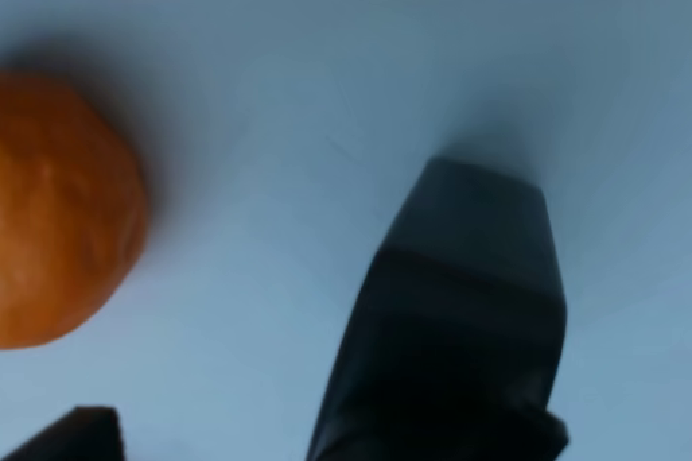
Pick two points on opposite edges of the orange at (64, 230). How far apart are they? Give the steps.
Actual span: about 6.6 cm
Edge pixels: (64, 84), (64, 334)
Span in pixels = 334 - 84 = 250 px
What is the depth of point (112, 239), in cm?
20.1
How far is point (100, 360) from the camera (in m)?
0.260
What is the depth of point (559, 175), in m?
0.233
